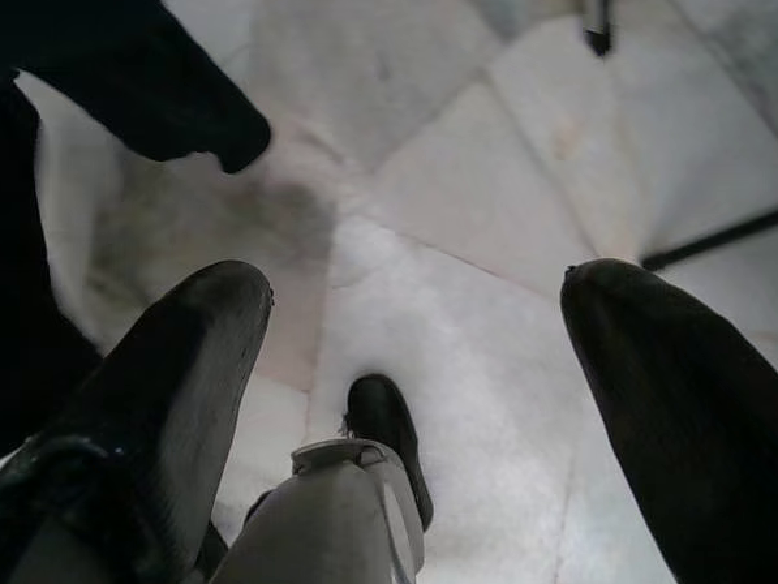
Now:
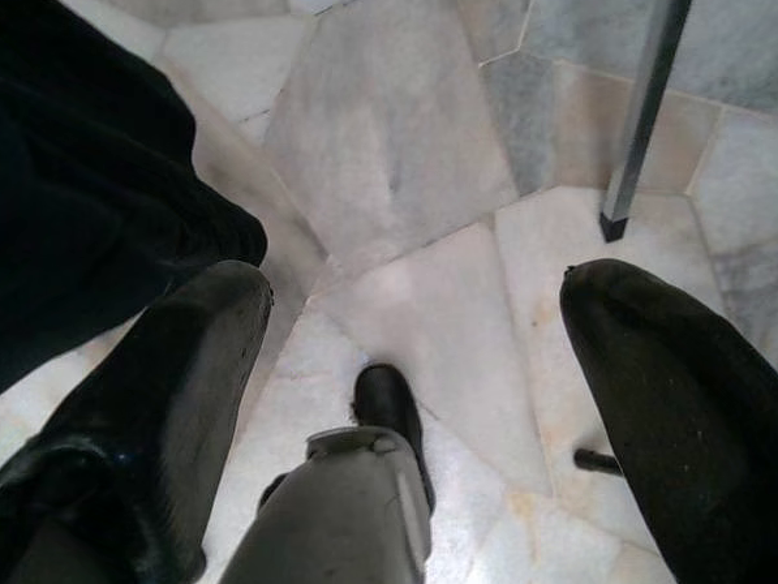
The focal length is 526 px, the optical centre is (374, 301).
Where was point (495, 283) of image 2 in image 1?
[508, 131]
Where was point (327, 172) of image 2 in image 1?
[318, 83]
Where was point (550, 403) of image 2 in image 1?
[598, 226]
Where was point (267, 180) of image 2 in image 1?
[264, 108]
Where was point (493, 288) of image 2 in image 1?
[508, 137]
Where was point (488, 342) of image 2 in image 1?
[519, 188]
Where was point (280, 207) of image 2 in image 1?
[284, 128]
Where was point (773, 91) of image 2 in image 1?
out of view
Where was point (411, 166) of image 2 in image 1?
[394, 51]
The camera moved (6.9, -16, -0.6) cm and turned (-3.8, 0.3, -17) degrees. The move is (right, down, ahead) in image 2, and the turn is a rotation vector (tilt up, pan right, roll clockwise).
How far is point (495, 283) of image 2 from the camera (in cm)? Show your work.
Match in image 1: (508, 131)
Lens distortion: small
Corrected for the turn = (508, 131) rotated by (3.8, -0.3, 17) degrees = (558, 140)
Shift in y = 140 - 283 = -143 px
Pixels from centre = 140 - 301 = -161 px
Depth = (focal length × move down - pixels from centre × move ahead) / shift = (526 × (-16) - (-161) × (-0.6)) / (-143) = (-8416 - 96.6) / (-143) = -8512.6 / (-143) = 59.5 cm
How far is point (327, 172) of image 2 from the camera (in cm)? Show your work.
Match in image 1: (318, 83)
Lens distortion: small
Corrected for the turn = (318, 83) rotated by (3.8, -0.3, 17) degrees = (387, 34)
Shift in y = 34 - 172 = -138 px
Pixels from centre = 34 - 301 = -267 px
Depth = (focal length × move down - pixels from centre × move ahead) / shift = (526 × (-16) - (-267) × (-0.6)) / (-138) = (-8416 - 160.2) / (-138) = -8576.2 / (-138) = 62.1 cm
